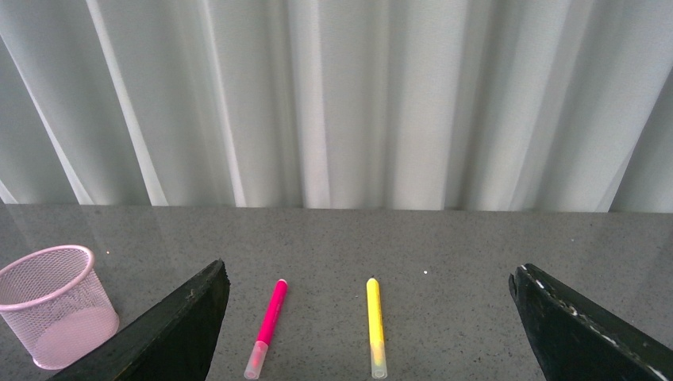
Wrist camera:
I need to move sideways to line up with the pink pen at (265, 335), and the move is 9 cm to the left.
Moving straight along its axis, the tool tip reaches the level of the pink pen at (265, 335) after 18 cm.
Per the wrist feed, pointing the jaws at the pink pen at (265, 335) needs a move down.
